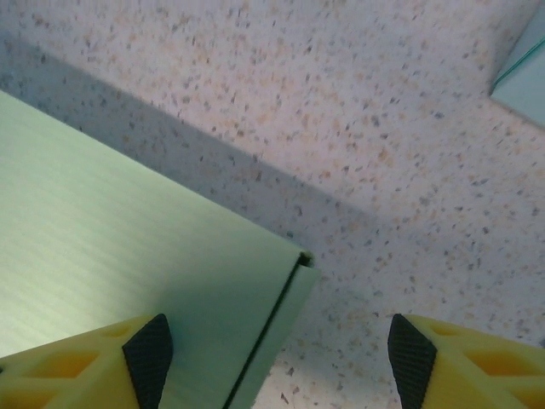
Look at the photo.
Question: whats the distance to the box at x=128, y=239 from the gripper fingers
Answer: 5.3 centimetres

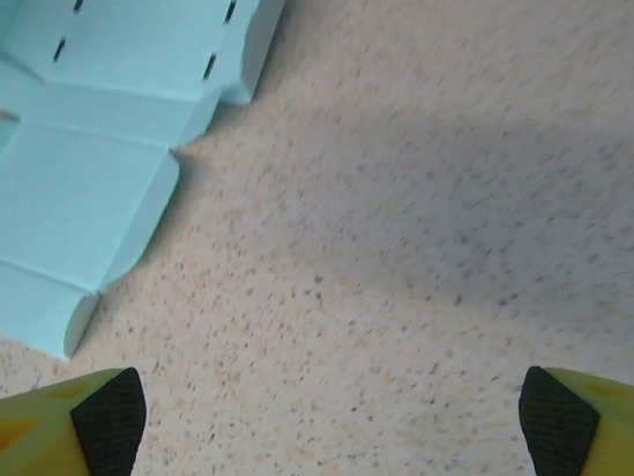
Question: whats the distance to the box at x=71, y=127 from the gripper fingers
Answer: 31.9 centimetres

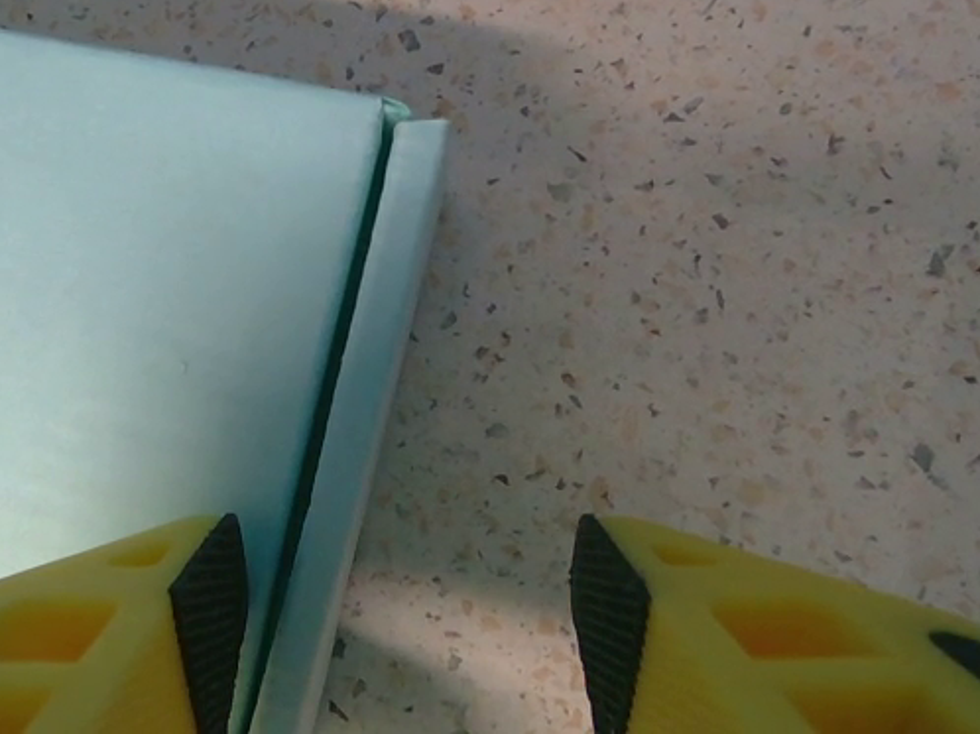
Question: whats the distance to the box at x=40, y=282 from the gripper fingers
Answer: 6.2 centimetres

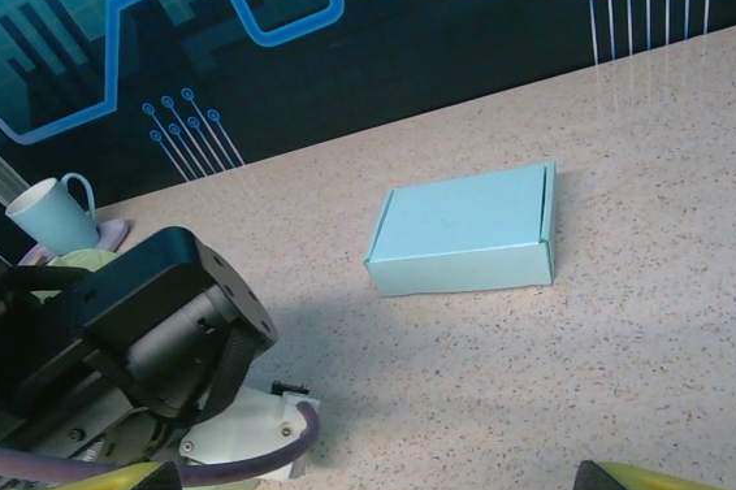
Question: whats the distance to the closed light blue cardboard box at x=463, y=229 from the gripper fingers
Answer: 34.5 centimetres

